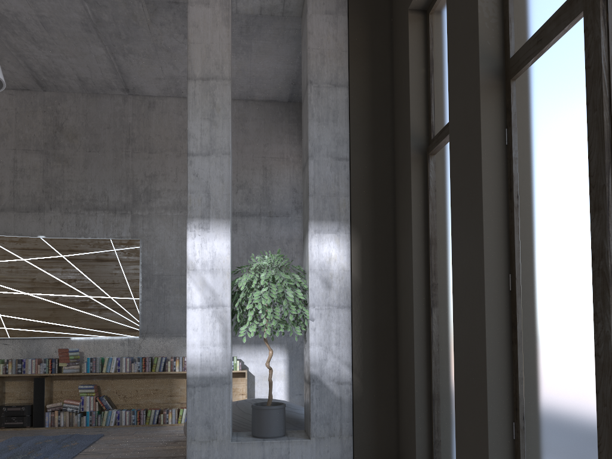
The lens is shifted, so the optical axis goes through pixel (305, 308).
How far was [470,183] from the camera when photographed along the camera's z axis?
3.42m

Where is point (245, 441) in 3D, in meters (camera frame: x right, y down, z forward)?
(-0.56, 1.24, 4.87)

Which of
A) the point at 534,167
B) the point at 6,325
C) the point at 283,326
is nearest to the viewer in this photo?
the point at 534,167

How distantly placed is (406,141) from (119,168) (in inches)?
203

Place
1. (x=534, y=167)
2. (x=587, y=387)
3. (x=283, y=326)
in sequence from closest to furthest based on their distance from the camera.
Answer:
(x=587, y=387), (x=534, y=167), (x=283, y=326)

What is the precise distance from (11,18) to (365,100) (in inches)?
175

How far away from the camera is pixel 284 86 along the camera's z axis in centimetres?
799

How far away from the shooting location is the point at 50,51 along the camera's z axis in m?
6.97

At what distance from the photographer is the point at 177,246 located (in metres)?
8.22

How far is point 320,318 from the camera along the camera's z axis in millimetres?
4993

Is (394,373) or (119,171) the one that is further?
(119,171)

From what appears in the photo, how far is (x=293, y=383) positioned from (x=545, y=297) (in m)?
5.76

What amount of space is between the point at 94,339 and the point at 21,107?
147 inches

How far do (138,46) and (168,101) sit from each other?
57.7 inches

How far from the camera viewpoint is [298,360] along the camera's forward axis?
836cm

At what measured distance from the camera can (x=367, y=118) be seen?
5135 millimetres

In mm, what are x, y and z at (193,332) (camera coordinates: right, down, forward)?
(-1043, 223, 4853)

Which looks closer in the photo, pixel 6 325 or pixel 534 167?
pixel 534 167

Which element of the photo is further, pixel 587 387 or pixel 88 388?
pixel 88 388

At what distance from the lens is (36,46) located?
6.83m

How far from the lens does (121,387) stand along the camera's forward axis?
26.3ft

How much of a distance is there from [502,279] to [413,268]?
139 centimetres

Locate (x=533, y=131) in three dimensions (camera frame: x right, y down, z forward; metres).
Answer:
(1.32, -1.03, 3.05)
